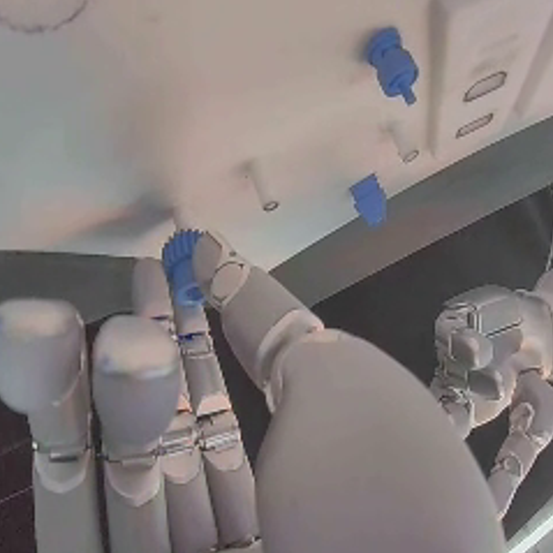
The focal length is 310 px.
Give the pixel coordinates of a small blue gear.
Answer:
[181, 262]

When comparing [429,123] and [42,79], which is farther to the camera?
[429,123]

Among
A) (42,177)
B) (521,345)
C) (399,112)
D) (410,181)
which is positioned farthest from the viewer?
(410,181)

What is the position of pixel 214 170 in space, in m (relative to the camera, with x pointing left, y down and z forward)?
(0.027, -0.037, 0.133)

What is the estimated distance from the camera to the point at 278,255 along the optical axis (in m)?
0.288

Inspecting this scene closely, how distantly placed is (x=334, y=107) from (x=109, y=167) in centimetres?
9.0

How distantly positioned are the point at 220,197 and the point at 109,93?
82 millimetres

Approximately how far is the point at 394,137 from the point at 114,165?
0.135 meters

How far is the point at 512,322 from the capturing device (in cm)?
18.9

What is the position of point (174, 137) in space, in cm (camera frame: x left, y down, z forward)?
(3.5, -4.0, 10.6)

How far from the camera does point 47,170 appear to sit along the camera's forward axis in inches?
3.32

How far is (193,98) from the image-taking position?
94mm

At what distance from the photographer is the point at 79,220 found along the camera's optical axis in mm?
115

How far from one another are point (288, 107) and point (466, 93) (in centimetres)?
9.1

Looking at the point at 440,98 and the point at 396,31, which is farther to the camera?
the point at 440,98

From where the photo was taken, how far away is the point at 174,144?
0.355 feet

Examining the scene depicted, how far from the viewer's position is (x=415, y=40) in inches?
4.08

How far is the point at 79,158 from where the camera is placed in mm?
89
